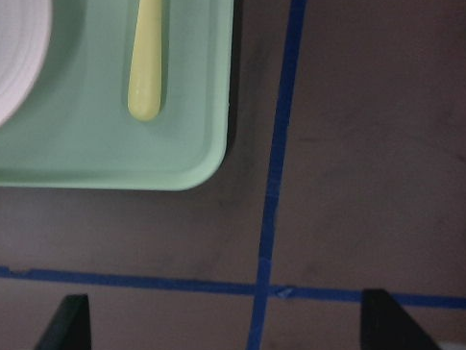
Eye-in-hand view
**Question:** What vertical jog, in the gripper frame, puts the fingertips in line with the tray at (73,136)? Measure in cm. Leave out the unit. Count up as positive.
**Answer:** 4.6

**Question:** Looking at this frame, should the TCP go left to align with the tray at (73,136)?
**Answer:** yes

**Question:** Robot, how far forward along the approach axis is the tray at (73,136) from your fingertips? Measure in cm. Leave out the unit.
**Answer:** 14.9

